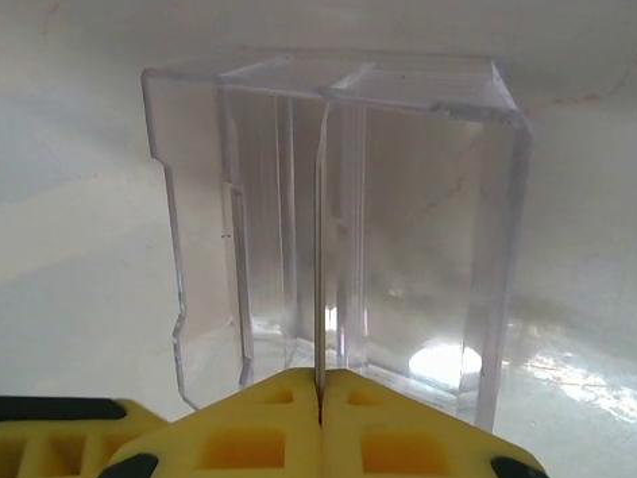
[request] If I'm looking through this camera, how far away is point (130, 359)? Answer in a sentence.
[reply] The depth of point (130, 359) is 27.6 cm.
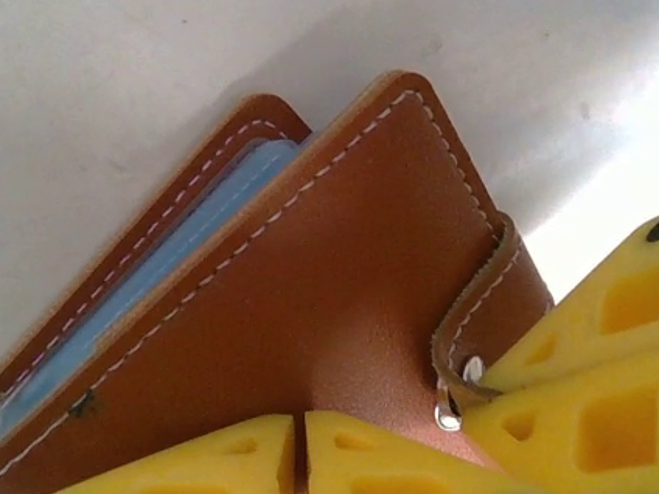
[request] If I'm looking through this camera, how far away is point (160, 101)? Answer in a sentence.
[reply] The depth of point (160, 101) is 8.5 cm.
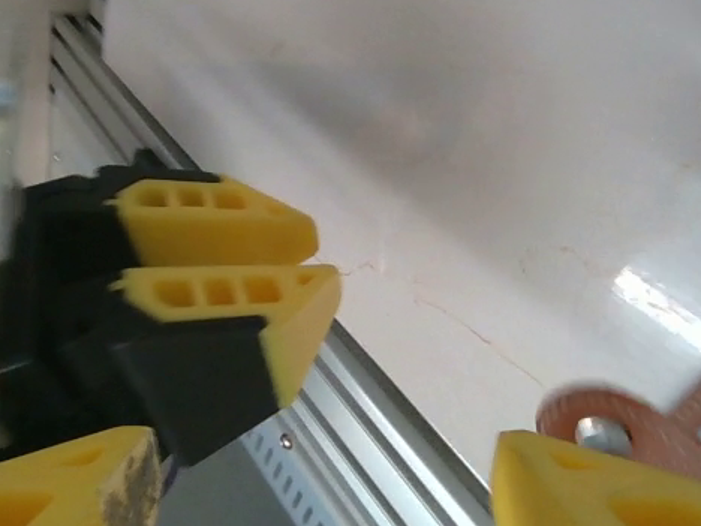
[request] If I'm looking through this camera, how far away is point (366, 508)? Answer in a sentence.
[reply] The depth of point (366, 508) is 30.9 cm.
